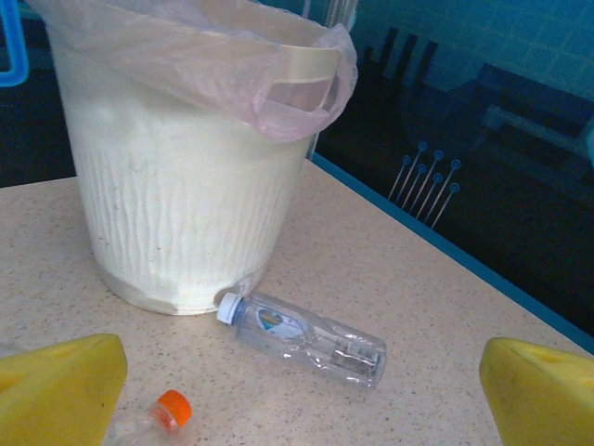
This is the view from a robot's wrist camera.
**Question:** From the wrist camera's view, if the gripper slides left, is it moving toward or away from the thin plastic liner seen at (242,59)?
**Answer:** toward

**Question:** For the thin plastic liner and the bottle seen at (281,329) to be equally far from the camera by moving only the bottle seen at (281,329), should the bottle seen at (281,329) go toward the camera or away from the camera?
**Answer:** toward the camera

